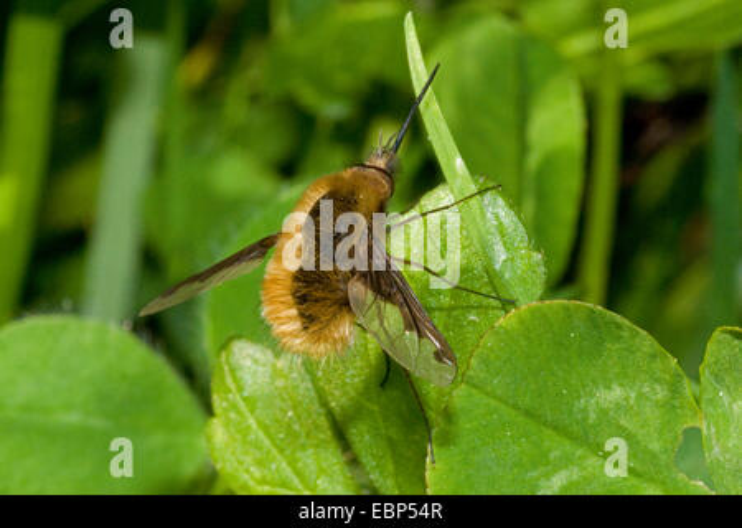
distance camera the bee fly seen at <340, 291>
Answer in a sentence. The distance from the camera to the bee fly seen at <340, 291> is 7.3 centimeters.
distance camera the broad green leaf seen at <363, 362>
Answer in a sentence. The distance from the camera to the broad green leaf seen at <363, 362> is 7.0 centimeters.
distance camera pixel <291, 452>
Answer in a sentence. The distance from the camera to pixel <291, 452> is 6.9 centimeters.
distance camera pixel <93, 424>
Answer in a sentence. The distance from the camera to pixel <93, 424> is 8.3 centimeters.
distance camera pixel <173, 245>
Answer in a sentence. The distance from the camera to pixel <173, 245> is 10.6 centimeters.
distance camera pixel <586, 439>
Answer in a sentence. The distance from the camera to pixel <586, 439> is 6.2 centimeters.
